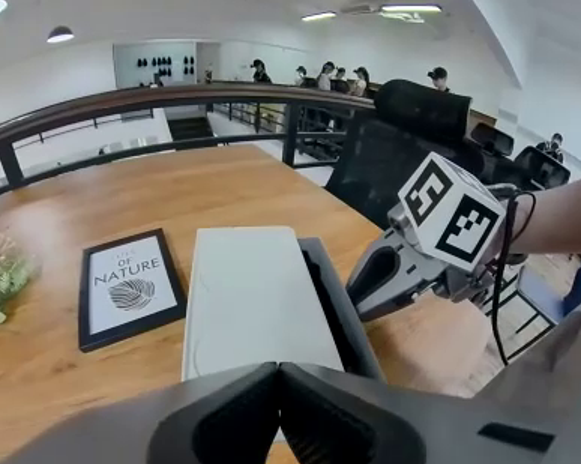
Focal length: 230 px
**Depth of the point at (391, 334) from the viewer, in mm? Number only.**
295

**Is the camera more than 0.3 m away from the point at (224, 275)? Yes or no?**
No

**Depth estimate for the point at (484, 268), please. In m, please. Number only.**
0.199

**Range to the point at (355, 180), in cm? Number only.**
83.9

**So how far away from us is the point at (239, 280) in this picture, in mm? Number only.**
245

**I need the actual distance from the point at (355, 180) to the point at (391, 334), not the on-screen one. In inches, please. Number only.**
25.5

